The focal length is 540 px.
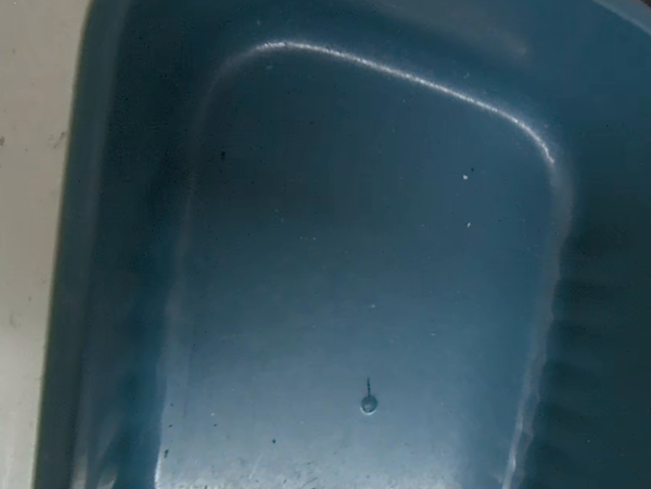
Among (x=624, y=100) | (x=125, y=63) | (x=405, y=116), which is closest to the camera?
(x=125, y=63)

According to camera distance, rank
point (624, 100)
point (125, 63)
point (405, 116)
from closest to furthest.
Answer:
point (125, 63) < point (624, 100) < point (405, 116)

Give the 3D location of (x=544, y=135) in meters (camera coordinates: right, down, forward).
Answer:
(0.082, -0.039, 0.193)

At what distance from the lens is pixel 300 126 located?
178mm

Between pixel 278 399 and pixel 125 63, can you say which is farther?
pixel 278 399

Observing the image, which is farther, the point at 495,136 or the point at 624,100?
the point at 495,136

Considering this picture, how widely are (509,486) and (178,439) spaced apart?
125mm

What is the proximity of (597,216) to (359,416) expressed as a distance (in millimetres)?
112

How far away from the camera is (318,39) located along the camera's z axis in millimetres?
175

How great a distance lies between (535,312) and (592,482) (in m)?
0.064

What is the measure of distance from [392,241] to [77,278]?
0.102m

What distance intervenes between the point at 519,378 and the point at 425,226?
0.070 metres

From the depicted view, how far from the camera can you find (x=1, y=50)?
0.165 m

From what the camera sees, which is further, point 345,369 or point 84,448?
point 345,369

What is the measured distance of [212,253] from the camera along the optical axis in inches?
6.83

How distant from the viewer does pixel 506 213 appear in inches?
7.64

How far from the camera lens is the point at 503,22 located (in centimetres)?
14.9

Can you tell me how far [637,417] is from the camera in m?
0.153

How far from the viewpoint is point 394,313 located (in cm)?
18.7

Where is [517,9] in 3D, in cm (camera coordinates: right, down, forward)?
(5.1, -5.8, 14.1)

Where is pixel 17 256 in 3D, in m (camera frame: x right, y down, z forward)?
(-0.078, 0.005, 0.167)

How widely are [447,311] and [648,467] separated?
0.085 metres

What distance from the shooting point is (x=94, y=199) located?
0.351ft
